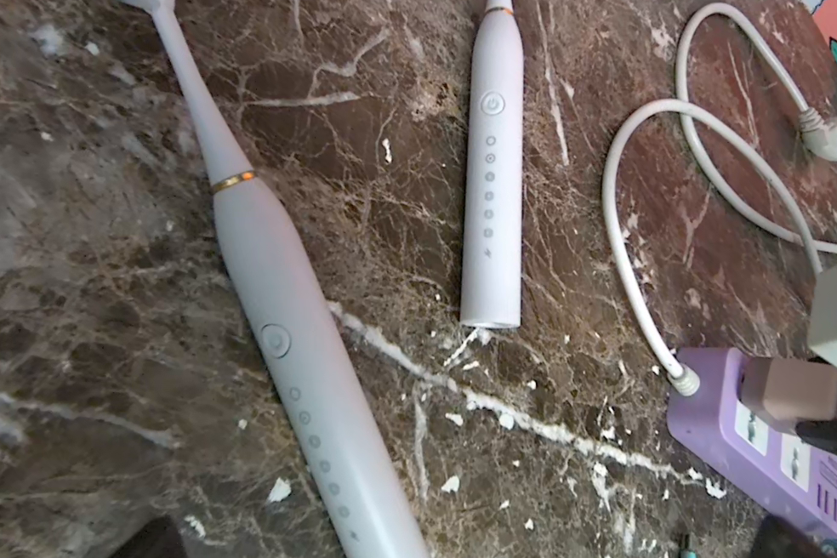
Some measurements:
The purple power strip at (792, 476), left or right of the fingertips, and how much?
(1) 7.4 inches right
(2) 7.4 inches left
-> (1)
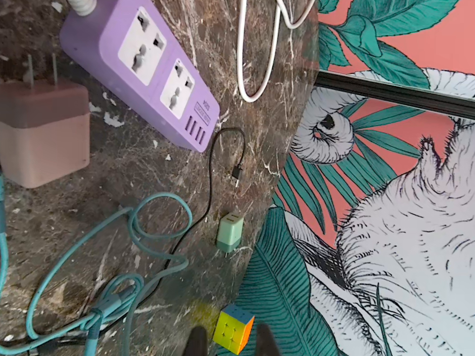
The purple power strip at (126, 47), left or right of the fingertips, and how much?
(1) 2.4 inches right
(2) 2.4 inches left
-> (2)
